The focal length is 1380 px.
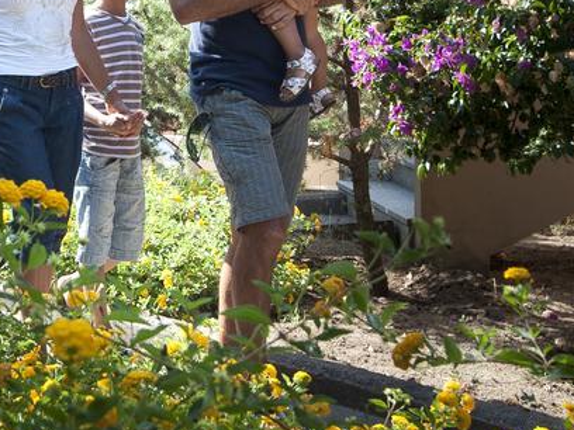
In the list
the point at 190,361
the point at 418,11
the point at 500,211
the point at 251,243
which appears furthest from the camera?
the point at 500,211

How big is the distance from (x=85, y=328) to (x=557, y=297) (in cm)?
647

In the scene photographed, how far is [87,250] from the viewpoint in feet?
16.9

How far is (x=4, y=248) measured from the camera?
7.58 feet

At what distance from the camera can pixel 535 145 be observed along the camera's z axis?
4944mm

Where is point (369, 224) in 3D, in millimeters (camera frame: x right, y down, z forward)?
(500, 55, 8369)

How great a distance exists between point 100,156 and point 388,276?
3377mm

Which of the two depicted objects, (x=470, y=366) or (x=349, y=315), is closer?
(x=349, y=315)

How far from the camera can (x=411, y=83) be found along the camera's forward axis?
5266 mm

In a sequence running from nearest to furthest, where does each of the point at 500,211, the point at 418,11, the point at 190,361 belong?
the point at 190,361
the point at 418,11
the point at 500,211

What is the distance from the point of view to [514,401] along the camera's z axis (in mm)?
5166

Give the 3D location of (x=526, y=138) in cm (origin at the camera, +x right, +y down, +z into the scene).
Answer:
(90, -29, 512)

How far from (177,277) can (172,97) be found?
3.33 metres

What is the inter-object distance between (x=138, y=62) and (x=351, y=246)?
12.3 ft

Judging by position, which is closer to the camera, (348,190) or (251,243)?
(251,243)

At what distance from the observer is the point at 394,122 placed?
5557mm

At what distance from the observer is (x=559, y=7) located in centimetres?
444

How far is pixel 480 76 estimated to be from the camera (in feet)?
15.6

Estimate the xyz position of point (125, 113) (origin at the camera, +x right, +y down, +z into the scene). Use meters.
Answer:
(-0.60, -0.38, 5.22)

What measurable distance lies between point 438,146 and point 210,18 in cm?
146

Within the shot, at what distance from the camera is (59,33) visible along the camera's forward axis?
479cm

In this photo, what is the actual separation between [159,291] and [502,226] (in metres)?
2.99

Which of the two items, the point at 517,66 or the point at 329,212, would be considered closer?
the point at 517,66
